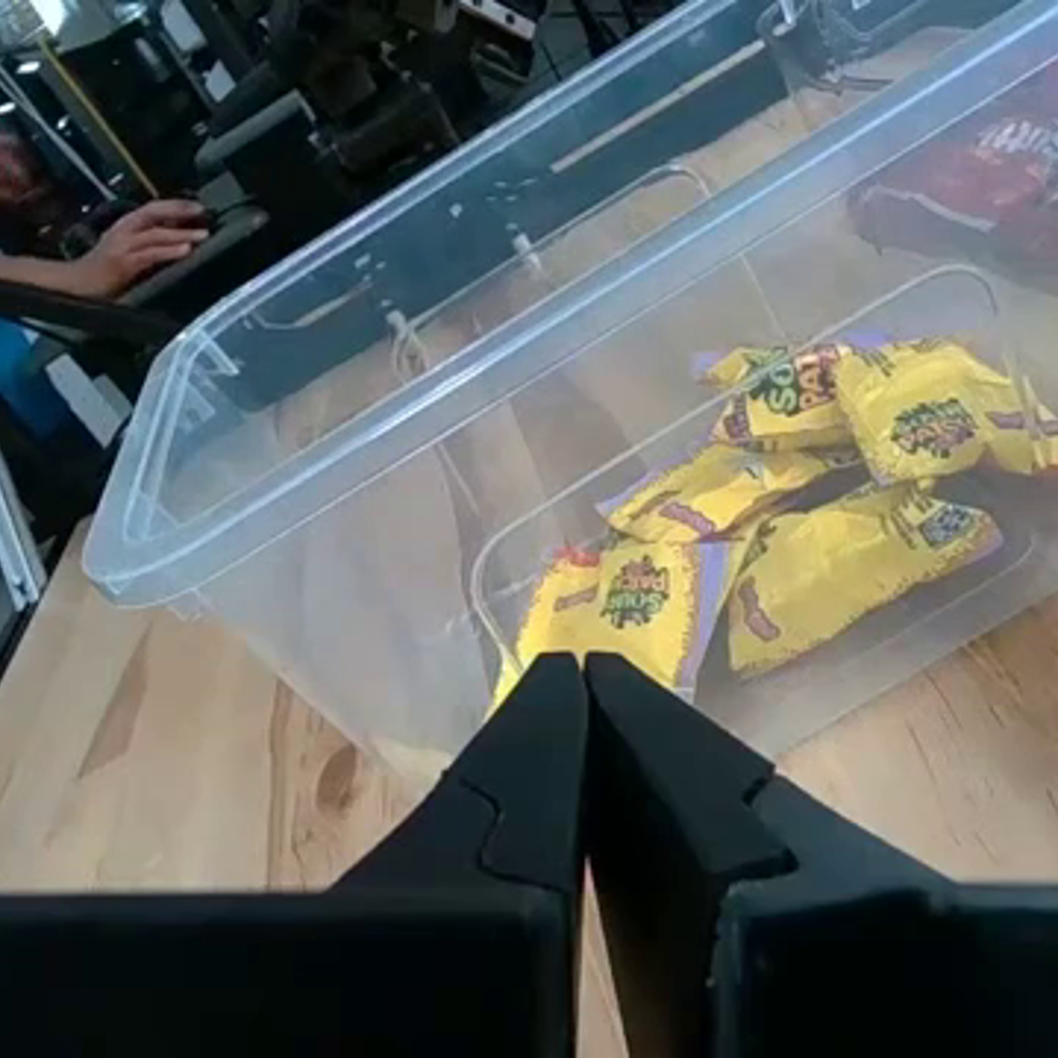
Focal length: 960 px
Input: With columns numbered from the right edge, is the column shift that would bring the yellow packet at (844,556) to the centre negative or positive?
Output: Positive
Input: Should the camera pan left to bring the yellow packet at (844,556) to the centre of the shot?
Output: No
